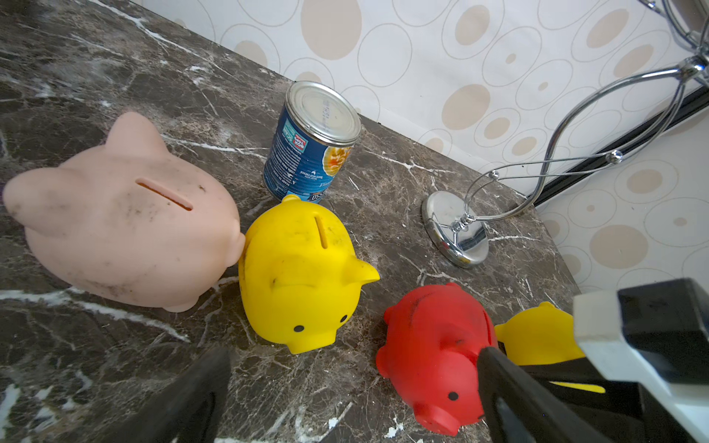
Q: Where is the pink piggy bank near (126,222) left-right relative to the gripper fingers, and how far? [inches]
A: 4.9 inches left, more or less.
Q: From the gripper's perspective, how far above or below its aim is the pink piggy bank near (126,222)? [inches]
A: That's 1.0 inches up, gripper frame.
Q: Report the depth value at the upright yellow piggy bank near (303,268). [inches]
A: Around 6.6 inches.
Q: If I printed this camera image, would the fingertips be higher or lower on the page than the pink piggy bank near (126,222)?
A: The fingertips are lower in the camera image.
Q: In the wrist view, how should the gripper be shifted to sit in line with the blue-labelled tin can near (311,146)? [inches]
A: Shift 1.6 inches left and 1.5 inches up.
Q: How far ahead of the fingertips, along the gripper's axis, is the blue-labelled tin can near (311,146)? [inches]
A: 7.4 inches or so.
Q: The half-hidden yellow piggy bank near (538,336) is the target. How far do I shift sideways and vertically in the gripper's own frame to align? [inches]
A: It's 9.6 inches right and 7.2 inches down.
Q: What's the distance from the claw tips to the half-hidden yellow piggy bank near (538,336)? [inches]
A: I'd put it at 13.6 inches.
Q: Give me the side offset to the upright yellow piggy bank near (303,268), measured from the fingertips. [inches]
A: Best guess: 1.3 inches left.
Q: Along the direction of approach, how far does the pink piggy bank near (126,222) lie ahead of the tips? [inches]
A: Looks like 2.4 inches.
